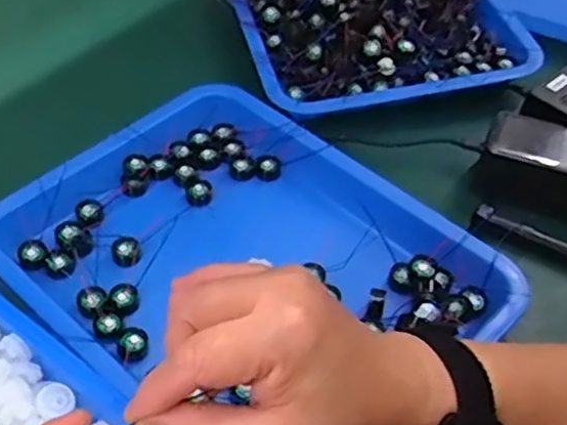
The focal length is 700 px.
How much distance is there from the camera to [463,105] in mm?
659

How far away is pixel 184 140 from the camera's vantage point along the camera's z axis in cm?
60.1

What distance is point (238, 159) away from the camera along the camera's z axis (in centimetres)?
59.0

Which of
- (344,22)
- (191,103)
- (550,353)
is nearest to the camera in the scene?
(550,353)

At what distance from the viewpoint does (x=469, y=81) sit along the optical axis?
643mm

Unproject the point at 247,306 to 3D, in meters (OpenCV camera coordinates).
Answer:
(-0.014, 0.037, 0.272)

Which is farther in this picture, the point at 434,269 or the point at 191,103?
the point at 191,103

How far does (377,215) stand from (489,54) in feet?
0.788

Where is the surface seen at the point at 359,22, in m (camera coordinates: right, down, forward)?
(0.071, -0.178, 0.676)

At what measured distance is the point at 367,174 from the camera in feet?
1.821

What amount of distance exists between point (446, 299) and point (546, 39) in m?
0.386

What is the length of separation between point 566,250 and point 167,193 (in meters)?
0.315

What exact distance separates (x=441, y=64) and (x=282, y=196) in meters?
0.218

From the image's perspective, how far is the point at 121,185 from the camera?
0.559 m

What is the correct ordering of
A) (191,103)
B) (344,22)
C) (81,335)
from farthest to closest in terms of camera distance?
1. (344,22)
2. (191,103)
3. (81,335)

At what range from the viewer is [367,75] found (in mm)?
659

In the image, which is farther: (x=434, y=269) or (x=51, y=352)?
(x=434, y=269)

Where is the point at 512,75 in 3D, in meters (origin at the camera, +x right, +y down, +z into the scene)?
(0.204, -0.122, 0.647)

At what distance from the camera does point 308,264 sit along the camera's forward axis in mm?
512

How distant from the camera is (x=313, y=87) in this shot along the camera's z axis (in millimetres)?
645

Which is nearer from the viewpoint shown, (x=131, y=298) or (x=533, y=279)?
(x=131, y=298)

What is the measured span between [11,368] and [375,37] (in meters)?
0.442

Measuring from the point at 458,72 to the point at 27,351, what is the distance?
0.471 m
